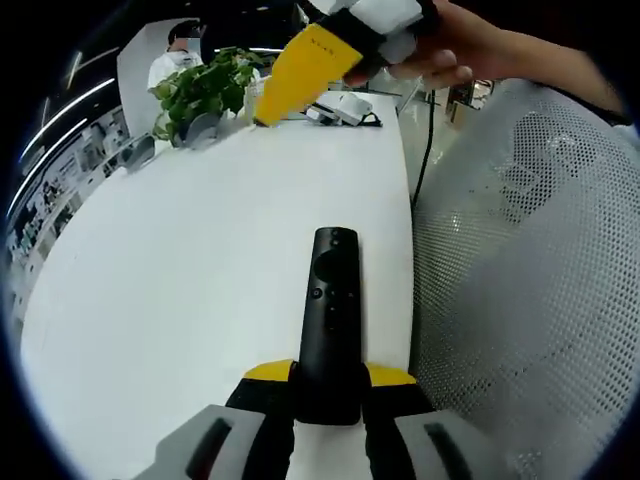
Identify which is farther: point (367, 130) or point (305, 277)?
point (367, 130)

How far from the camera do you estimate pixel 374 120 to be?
451 millimetres

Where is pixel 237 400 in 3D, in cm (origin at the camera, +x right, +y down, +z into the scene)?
(-3.8, 5.8, 6.5)

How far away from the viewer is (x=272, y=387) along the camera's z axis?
7.7 centimetres

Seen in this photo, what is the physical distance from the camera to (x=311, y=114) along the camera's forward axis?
0.41 metres

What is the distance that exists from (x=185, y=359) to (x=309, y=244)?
14.3cm

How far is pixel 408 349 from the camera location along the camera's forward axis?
126 mm

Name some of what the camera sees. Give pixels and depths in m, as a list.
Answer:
- white table [200, 270]: 0.167 m
- black remote control [331, 320]: 0.114 m

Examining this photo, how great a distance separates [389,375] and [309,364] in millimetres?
42

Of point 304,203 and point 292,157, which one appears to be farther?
point 292,157

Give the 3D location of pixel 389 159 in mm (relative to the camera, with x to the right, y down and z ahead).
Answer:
(95, -158, 310)

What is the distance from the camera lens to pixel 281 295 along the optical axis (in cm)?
15.3

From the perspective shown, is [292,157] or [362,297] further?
[292,157]

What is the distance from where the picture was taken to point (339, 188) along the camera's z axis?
0.25 meters

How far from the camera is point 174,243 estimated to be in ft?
0.62

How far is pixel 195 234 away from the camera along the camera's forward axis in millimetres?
197

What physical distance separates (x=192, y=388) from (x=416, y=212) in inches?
10.77

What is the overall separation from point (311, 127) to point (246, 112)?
18.1 centimetres
